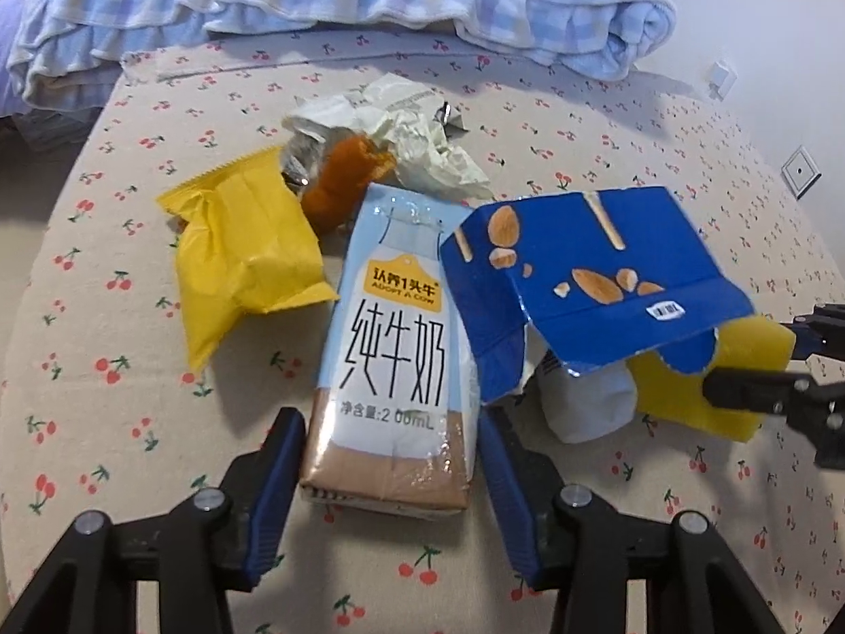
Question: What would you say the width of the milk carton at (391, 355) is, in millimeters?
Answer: 49

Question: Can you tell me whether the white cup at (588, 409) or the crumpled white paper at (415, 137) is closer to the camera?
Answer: white cup

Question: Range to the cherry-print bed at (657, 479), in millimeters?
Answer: 157

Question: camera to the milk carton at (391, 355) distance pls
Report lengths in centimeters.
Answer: 12.7

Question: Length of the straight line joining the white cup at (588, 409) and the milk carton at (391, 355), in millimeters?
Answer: 79

